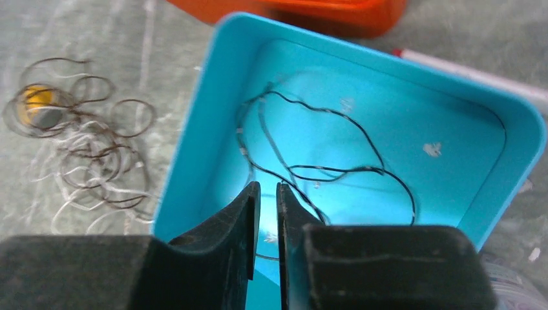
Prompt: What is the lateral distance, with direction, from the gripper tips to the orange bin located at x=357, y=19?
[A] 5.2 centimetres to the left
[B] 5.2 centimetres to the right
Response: B

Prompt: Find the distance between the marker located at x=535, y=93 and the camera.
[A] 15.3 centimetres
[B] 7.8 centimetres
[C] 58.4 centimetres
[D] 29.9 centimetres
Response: A

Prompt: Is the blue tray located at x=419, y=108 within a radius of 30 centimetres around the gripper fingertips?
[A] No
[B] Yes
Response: B

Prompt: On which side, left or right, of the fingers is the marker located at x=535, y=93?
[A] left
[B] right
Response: B

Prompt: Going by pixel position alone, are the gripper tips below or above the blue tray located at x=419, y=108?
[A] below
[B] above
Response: A

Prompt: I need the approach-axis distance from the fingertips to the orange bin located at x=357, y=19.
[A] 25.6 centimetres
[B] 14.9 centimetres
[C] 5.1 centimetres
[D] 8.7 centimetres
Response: D

